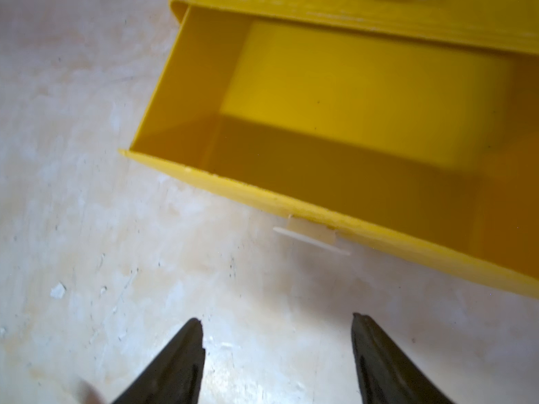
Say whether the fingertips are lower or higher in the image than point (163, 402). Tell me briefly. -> In the image, the fingertips appear higher than point (163, 402).
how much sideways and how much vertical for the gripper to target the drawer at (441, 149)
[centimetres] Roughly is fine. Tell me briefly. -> Jog 10 centimeters to the right and 5 centimeters up.
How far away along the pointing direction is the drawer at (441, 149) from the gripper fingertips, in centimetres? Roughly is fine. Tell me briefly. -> Approximately 8 centimeters.
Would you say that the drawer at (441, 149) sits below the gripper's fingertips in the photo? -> No.
